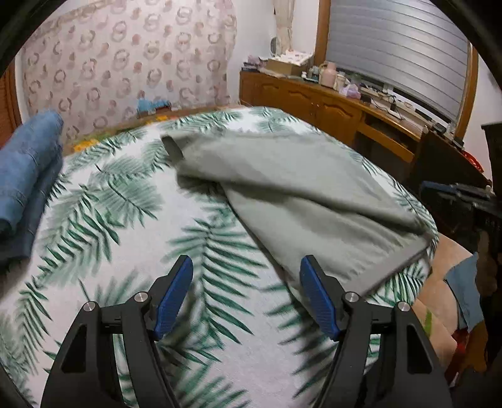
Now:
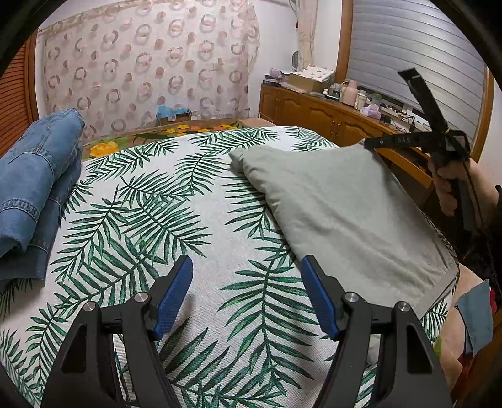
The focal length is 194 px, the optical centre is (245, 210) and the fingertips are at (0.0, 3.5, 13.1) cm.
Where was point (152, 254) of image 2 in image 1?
[115, 221]
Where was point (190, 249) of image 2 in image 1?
[146, 215]
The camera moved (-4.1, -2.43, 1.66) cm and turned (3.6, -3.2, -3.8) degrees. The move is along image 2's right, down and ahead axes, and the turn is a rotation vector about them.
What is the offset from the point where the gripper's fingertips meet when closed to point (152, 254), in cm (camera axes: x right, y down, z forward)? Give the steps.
Same point in image 1: (115, 221)
Lens distortion: too large to triangulate
Depth by eye ≈ 15.2 cm
Right of the camera ≈ -8.1 cm
Down from the camera ≈ 3.8 cm
Offset = (right, down, depth) − fingertips = (-8.1, 3.8, 15.2) − (0.0, 3.5, 13.1) = (-8.1, 0.3, 2.1) cm
Between the fingers? no
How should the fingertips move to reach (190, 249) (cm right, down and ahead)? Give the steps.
Same point in image 1: (146, 215)
Lens distortion: too large to triangulate
Depth by eye ≈ 16.1 cm
Right of the camera ≈ -4.8 cm
Down from the camera ≈ 3.4 cm
Offset = (right, down, depth) − fingertips = (-4.8, 3.4, 16.1) − (0.0, 3.5, 13.1) = (-4.8, -0.1, 3.0) cm
Between the fingers? no
